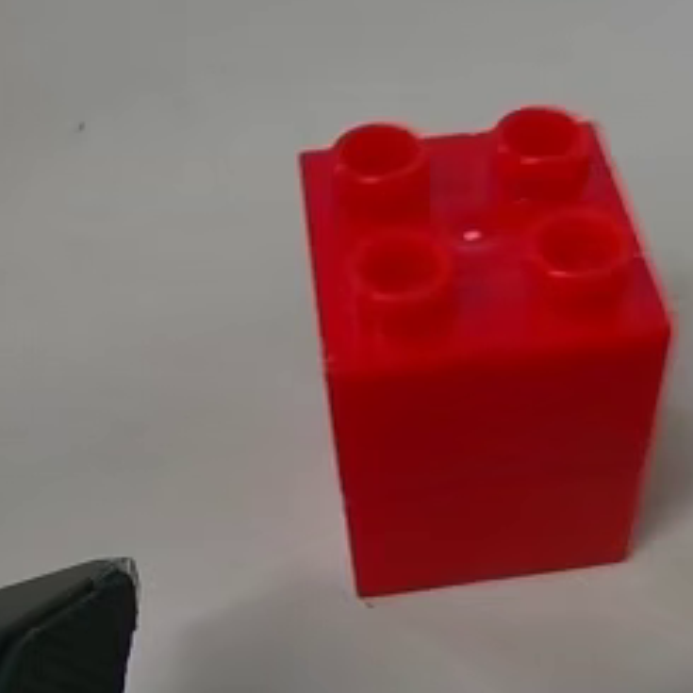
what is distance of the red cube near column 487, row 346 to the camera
about 3.8 in
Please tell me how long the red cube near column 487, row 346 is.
about 1.8 in
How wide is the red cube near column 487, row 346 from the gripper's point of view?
about 1.2 in
